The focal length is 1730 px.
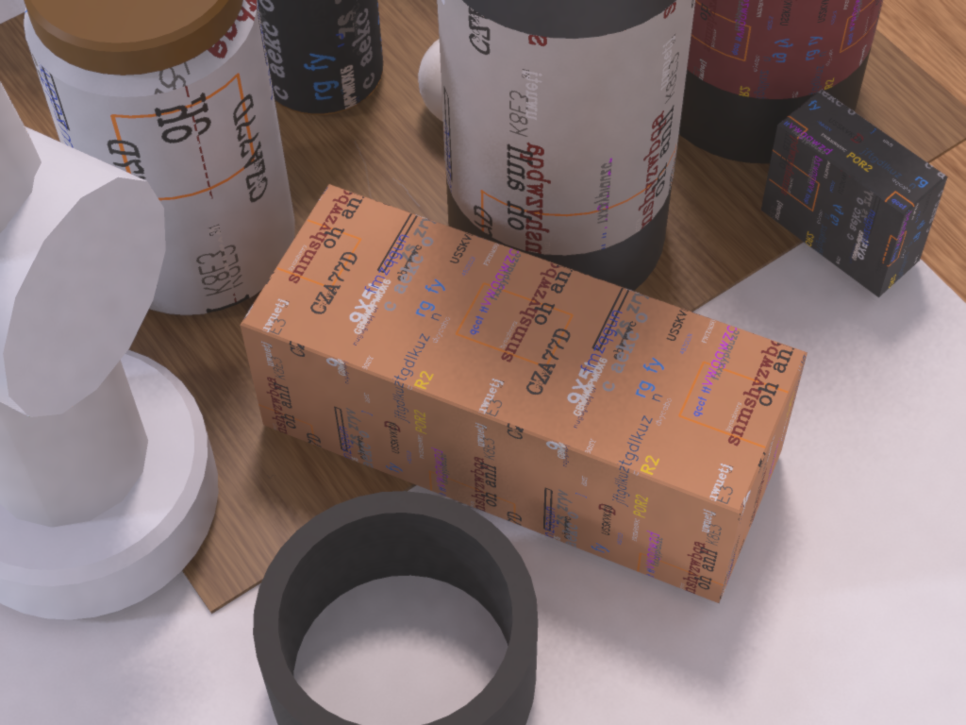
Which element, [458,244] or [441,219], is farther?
[441,219]

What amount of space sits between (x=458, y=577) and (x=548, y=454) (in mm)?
64

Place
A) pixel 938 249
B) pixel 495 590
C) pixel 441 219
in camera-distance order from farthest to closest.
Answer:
pixel 938 249, pixel 441 219, pixel 495 590

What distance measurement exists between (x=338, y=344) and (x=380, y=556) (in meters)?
0.077

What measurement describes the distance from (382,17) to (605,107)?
218mm

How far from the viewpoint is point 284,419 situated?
0.642m

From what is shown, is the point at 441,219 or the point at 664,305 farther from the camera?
the point at 441,219

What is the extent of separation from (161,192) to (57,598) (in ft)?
0.478

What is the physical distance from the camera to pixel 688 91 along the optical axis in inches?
27.74

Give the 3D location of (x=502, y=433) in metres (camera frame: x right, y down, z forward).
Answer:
(0.006, 0.024, 0.580)

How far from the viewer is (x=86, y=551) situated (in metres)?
0.587

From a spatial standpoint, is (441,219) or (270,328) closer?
(270,328)

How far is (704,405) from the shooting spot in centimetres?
57.6

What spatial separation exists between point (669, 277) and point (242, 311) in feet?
0.556

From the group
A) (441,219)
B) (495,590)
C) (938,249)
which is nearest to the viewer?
(495,590)

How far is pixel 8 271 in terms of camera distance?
1.512 feet

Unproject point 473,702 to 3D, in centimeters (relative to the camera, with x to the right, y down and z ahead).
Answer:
(-0.3, 10.7, 54.5)

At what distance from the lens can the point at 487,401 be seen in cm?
57.8

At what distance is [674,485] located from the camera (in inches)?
22.05

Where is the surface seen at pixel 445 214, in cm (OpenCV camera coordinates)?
(-1.5, -6.0, 70.8)

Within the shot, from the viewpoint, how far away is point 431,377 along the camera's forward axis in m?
0.584

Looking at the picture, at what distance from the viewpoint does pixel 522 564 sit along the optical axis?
571mm

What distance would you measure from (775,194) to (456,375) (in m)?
0.180
